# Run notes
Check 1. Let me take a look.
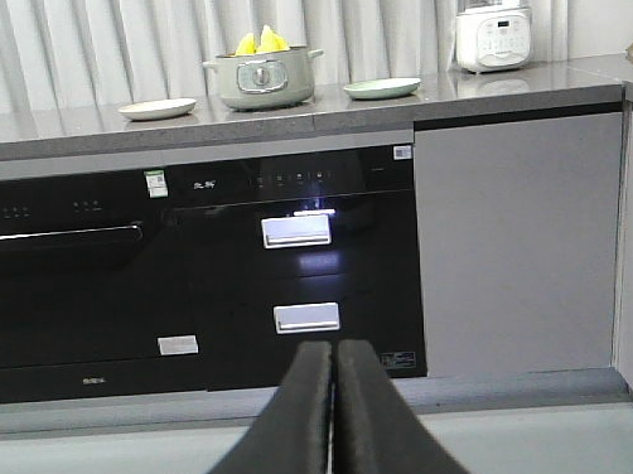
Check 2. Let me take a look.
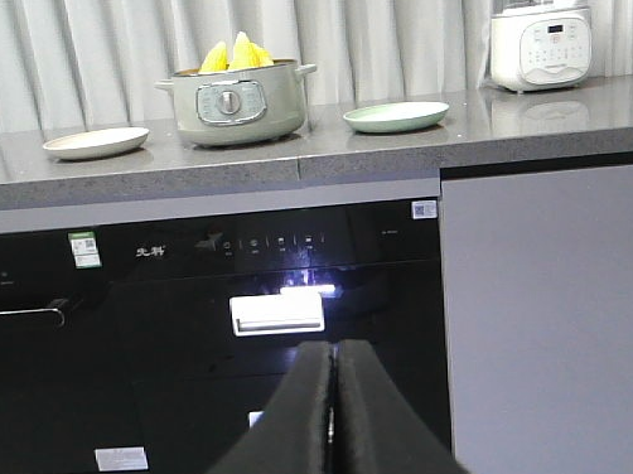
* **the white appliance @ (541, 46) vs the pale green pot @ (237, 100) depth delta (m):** 0.24
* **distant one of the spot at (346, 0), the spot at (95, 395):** spot at (346, 0)
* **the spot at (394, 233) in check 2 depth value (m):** 1.05
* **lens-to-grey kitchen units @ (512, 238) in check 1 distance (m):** 1.48
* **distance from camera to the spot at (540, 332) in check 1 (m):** 1.57
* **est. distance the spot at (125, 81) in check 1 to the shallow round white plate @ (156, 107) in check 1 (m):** 0.51
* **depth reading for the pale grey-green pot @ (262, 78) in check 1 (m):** 1.48
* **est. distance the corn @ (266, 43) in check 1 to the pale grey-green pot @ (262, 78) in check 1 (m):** 0.16
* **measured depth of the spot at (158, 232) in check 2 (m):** 1.08
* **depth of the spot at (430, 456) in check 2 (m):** 0.08
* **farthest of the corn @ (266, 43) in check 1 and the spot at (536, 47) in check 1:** spot at (536, 47) in check 1
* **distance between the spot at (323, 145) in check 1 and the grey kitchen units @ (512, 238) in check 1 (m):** 0.50
